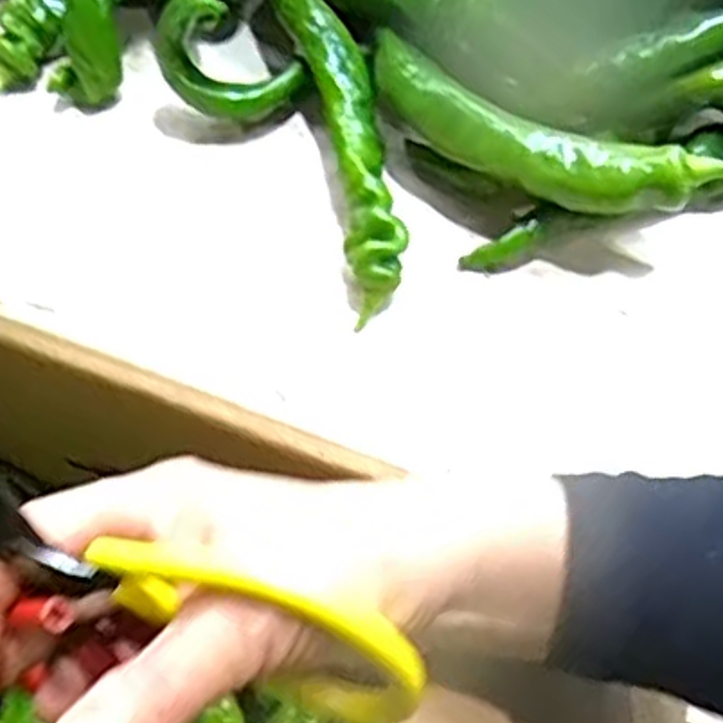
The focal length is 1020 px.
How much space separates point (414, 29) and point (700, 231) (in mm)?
193

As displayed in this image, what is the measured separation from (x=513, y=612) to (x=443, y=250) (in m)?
0.299

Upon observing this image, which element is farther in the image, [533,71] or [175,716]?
[533,71]

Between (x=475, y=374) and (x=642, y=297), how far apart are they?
0.341ft

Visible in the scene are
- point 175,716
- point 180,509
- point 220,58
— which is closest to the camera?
point 175,716

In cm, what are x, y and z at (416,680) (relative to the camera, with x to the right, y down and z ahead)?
(1.4, 8.2, 26.2)

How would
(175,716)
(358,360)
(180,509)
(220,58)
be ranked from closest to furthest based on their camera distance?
(175,716) < (180,509) < (358,360) < (220,58)

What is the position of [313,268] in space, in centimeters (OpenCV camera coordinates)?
(-2.6, -5.0, 55.4)

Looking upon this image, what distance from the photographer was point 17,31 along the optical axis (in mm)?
574

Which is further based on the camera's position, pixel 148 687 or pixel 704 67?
pixel 704 67

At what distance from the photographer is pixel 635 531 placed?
29.6 centimetres

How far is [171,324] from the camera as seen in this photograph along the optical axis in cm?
52.6

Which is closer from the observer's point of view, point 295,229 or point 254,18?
point 295,229

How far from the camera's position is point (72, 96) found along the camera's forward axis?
582 mm

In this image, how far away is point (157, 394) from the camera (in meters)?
0.361

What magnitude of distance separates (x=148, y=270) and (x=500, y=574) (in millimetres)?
319

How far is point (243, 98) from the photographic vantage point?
564 mm

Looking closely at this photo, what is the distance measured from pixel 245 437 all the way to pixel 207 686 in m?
0.122

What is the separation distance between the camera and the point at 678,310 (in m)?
0.551

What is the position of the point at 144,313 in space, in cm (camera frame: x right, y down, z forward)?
(-11.2, -2.5, 52.5)

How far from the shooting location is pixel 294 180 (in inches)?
22.77

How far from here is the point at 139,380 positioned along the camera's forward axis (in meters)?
0.362

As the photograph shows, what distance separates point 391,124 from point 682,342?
200 millimetres
